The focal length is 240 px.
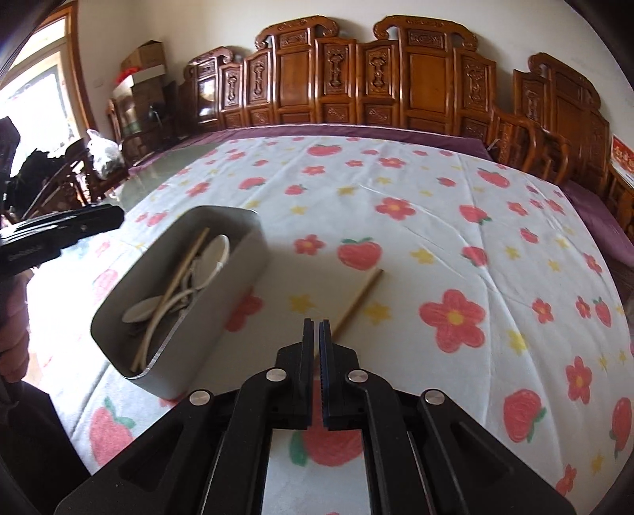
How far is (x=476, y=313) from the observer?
197 mm

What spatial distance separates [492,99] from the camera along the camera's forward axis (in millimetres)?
703

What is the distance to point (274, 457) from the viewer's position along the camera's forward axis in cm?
13.5

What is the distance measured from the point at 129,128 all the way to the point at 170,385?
2069 millimetres

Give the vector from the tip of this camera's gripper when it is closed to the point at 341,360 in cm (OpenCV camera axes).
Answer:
(0.9, 0.0, -3.8)

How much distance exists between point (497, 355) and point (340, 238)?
21.5 cm

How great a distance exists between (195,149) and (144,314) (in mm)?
727

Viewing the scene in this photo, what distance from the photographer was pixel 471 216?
0.981 feet

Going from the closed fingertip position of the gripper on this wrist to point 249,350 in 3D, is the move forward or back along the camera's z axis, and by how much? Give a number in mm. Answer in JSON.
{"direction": "forward", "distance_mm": 72}

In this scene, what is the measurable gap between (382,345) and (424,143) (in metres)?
0.911

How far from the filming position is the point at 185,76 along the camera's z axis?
1228 mm

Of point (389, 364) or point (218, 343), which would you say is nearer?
point (389, 364)

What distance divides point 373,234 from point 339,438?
0.224 metres

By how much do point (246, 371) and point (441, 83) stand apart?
4.236ft

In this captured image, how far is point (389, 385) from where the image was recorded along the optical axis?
2.87 inches

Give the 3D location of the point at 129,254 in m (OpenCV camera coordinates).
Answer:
(-0.316, -0.022, 0.325)

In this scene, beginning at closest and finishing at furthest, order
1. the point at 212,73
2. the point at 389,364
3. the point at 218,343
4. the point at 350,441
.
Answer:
1. the point at 350,441
2. the point at 389,364
3. the point at 218,343
4. the point at 212,73

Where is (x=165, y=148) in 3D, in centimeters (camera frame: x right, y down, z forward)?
(-104.9, -82.7, 131.6)

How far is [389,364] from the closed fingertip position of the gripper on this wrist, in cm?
8.7

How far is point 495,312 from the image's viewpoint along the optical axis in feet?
0.633

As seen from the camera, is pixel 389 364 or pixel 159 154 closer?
pixel 389 364

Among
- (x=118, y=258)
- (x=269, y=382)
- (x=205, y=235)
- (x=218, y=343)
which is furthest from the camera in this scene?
(x=118, y=258)

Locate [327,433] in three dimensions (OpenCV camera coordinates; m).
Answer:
(0.009, 0.120, 0.146)

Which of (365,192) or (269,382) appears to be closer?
(269,382)

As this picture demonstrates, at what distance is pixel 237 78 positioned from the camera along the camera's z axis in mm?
1148

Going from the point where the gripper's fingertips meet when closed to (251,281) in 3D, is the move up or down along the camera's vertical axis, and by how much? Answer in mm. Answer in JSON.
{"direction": "up", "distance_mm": 22}

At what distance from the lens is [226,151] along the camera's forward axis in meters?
0.610
